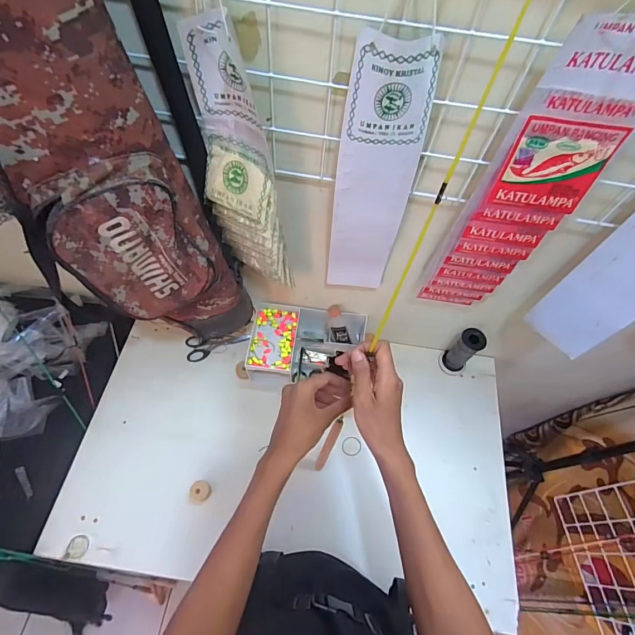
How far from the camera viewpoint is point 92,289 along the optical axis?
45.6 centimetres

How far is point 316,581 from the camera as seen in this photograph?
44.6 centimetres

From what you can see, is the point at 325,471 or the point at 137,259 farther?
the point at 325,471

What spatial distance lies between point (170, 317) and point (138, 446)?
28.9 cm

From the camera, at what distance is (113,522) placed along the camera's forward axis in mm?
649

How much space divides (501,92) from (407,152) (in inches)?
4.00

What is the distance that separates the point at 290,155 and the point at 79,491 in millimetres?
684

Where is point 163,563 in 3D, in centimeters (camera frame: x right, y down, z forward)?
(-26.6, 42.6, 63.7)

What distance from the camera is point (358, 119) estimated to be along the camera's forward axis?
38.0 centimetres

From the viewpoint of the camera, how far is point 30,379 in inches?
28.50

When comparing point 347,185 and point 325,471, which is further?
point 325,471

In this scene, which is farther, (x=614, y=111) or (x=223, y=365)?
(x=223, y=365)

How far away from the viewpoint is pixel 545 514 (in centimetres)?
108.3

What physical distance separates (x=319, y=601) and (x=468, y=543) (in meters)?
0.373

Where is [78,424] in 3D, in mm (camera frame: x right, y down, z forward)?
(-457, 204, 705)

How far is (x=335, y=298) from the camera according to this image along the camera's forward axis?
0.730 meters

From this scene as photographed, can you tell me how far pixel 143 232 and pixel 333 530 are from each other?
578 mm

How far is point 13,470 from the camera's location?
65.8 cm

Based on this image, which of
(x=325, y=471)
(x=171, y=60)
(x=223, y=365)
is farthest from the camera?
(x=223, y=365)

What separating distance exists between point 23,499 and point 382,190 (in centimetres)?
78.3

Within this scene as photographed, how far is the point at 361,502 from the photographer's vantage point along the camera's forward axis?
677 mm

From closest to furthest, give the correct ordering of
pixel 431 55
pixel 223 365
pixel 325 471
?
1. pixel 431 55
2. pixel 325 471
3. pixel 223 365

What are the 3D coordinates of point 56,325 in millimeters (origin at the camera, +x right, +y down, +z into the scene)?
(-564, 16, 797)
